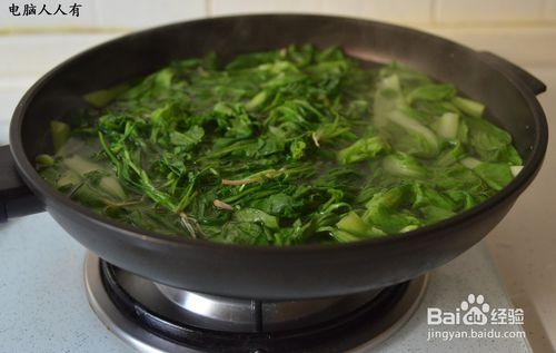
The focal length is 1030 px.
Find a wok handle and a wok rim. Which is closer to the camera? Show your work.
Wok handle: pixel (514, 71), depth ≈ 73.2 cm
Wok rim: pixel (294, 249), depth ≈ 54.2 cm
Compare the depths: 54.2 < 73.2
Closer: wok rim
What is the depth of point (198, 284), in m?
0.565
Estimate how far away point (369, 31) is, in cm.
83.3
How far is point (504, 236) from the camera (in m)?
0.770
